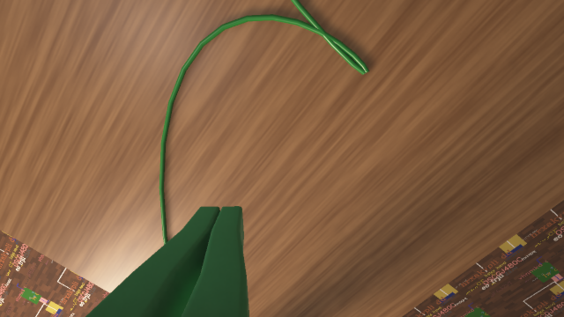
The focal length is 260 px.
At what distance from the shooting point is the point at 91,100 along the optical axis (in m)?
0.204

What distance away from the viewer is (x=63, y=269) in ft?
3.699

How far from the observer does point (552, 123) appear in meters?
0.190

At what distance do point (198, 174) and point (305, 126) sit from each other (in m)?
0.100

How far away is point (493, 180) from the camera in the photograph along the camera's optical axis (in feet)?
0.679

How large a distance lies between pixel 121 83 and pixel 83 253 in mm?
179

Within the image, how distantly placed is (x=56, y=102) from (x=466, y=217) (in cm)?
35.1

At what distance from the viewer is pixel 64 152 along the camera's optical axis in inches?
8.66

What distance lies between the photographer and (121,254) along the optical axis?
254 mm

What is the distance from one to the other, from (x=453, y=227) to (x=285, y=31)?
21.3cm

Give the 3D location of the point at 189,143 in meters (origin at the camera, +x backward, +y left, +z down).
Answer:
(-0.211, 0.076, -0.013)

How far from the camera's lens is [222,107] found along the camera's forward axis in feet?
0.655

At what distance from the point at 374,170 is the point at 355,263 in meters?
0.095

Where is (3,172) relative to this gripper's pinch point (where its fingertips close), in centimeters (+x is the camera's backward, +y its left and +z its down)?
(-10.4, 22.0, -1.9)

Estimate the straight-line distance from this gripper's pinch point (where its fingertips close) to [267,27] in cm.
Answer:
13.5

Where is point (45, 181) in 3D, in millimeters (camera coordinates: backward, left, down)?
(-231, 213, 21)

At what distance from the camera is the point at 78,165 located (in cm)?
22.4

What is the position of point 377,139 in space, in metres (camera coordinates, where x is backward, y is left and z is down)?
(-0.201, -0.075, -0.015)

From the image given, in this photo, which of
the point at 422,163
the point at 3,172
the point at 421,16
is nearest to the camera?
the point at 421,16

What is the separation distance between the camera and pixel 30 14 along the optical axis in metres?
0.185

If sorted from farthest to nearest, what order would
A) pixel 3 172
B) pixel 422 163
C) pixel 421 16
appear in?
pixel 3 172 > pixel 422 163 > pixel 421 16

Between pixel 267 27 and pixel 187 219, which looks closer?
pixel 267 27

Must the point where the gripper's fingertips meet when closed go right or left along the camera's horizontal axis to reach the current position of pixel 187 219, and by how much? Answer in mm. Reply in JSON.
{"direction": "left", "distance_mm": 58}

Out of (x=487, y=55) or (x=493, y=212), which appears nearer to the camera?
(x=487, y=55)

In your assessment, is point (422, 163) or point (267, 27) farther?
point (422, 163)

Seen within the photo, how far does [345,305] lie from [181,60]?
0.270 m
